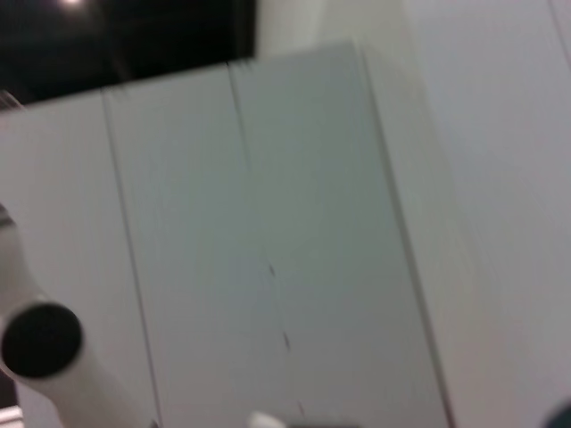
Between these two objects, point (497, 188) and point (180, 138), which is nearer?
point (497, 188)

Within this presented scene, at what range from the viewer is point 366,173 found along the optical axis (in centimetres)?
144.1

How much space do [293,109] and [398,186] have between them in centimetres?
36.3

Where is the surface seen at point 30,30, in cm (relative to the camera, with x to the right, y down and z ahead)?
(-183.3, -130.3, 382.9)

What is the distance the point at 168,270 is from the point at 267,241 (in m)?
0.26

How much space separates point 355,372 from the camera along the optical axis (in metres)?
1.37

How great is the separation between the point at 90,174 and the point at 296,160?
1.770 ft

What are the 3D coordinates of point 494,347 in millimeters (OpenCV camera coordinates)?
(375, 243, 1006)

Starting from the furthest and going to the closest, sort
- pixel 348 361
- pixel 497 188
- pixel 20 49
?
pixel 20 49 > pixel 348 361 > pixel 497 188

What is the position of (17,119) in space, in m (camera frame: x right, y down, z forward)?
(-0.719, -0.252, 1.430)

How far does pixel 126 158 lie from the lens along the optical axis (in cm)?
142.9

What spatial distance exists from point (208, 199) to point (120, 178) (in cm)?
23.3

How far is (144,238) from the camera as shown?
1.40 meters

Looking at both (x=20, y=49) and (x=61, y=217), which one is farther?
(x=20, y=49)

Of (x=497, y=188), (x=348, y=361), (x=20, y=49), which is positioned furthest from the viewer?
(x=20, y=49)

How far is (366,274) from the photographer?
1.40m

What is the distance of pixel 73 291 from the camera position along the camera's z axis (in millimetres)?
1362

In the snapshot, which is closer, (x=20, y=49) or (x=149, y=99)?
(x=149, y=99)

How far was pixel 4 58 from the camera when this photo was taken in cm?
397.3

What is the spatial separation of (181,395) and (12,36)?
344.4cm

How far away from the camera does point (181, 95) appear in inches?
57.82

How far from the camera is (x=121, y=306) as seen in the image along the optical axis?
4.472ft

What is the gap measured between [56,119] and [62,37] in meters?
2.97
